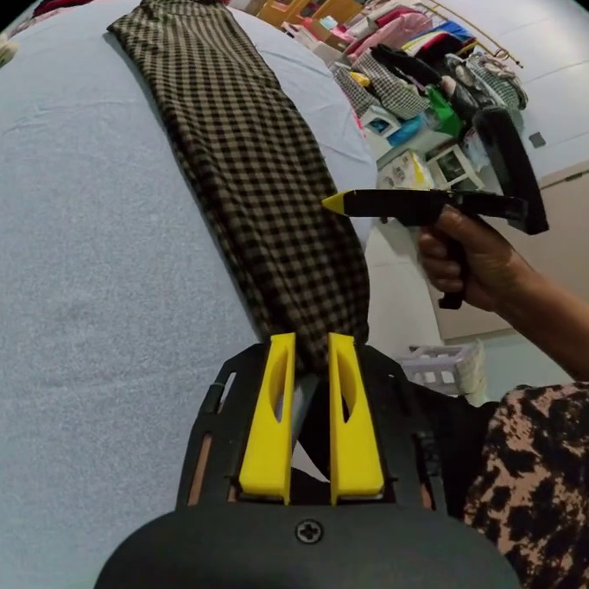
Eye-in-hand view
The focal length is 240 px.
Work out how far the point at (162, 425) is from the point at (364, 157). Answer in meters. Digits only.
Answer:
0.562
closest to cam between the point at (384, 224) and the point at (303, 309)?
Answer:
point at (303, 309)
camera to the point at (162, 425) distance pls
Answer in meters. Digits only.
Answer:
0.176
